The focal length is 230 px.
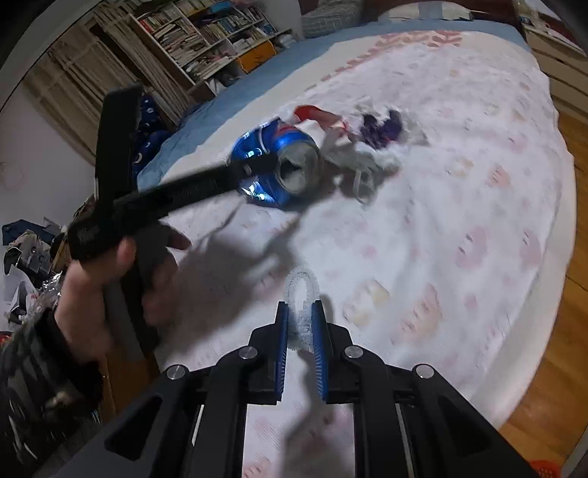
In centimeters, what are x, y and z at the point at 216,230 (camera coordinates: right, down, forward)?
(-9.5, -1.1, 27.5)

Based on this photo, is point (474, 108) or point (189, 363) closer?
point (189, 363)

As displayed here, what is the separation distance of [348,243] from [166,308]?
0.525 feet

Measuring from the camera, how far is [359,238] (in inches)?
6.69

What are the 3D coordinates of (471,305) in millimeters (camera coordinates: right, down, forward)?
(110, 40, 109)

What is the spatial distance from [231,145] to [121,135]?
0.43m

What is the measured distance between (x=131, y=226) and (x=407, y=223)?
182 mm

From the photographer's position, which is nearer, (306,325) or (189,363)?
(306,325)

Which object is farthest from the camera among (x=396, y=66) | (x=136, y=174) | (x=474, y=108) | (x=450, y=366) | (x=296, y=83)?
(x=136, y=174)

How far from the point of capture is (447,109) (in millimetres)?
221

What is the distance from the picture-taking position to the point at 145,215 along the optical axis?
0.370 feet

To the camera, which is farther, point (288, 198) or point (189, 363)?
point (288, 198)

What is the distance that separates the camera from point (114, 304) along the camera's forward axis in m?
0.13

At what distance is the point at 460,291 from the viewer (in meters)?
0.12

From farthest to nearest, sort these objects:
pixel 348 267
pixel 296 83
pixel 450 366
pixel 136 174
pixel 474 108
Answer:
pixel 136 174 → pixel 296 83 → pixel 474 108 → pixel 348 267 → pixel 450 366

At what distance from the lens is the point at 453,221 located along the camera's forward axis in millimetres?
140

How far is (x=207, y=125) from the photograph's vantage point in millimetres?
892

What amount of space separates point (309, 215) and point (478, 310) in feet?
0.53

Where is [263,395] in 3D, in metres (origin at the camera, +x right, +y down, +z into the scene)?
(-0.010, 0.051, 0.064)

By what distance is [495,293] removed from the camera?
106mm

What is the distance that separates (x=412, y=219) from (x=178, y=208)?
157mm

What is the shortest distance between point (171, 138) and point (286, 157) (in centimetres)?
151.4

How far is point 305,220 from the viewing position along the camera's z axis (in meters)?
0.21
